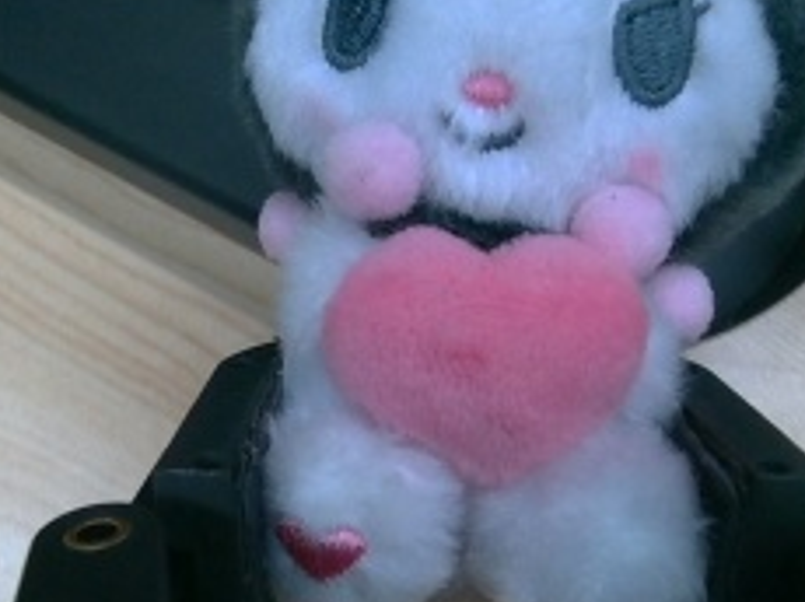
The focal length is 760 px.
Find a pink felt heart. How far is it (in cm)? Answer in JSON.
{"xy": [481, 341], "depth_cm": 6.1}
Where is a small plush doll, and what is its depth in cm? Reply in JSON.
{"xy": [537, 113], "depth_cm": 6.5}
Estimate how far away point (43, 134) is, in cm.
19.6
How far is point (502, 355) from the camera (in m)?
0.061
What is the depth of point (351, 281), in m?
0.065
